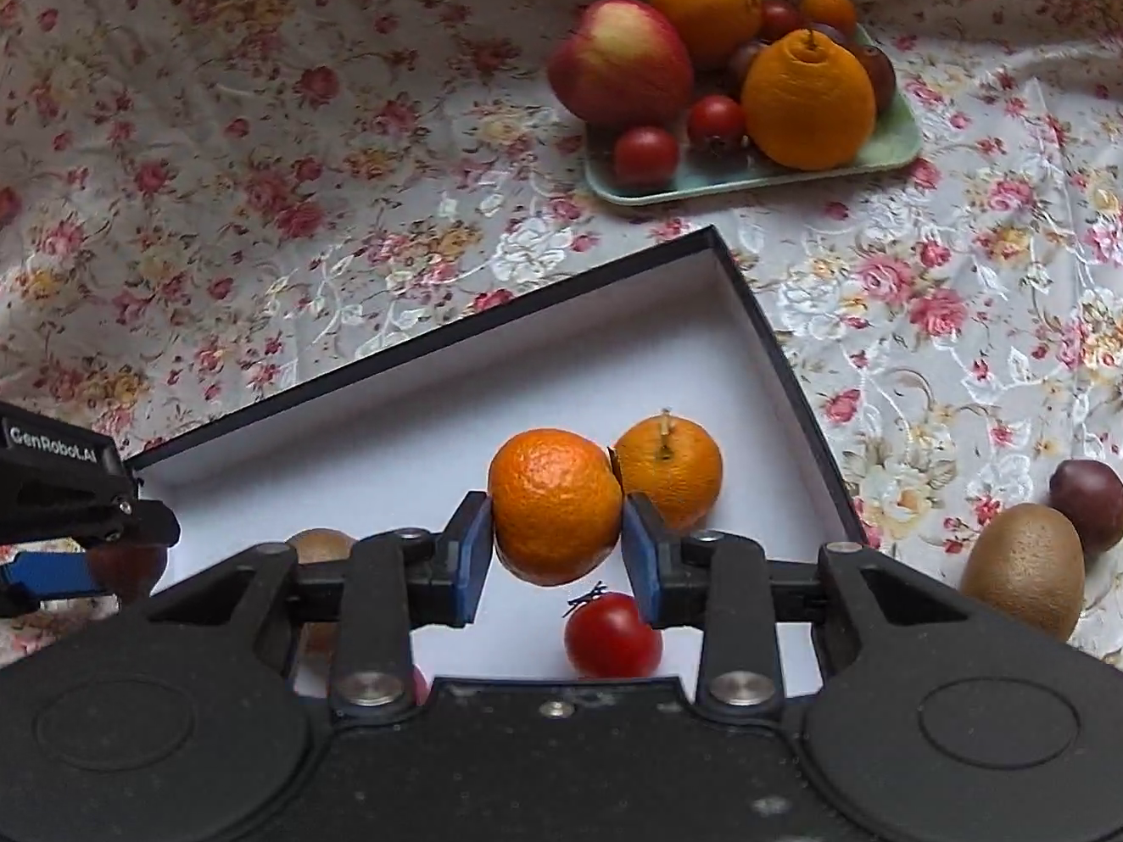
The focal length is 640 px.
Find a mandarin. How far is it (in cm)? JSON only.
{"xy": [554, 490], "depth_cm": 12.7}
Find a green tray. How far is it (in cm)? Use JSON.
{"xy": [893, 146], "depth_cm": 29.5}
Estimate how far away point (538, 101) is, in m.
0.380
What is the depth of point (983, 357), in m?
0.231
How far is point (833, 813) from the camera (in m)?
0.039
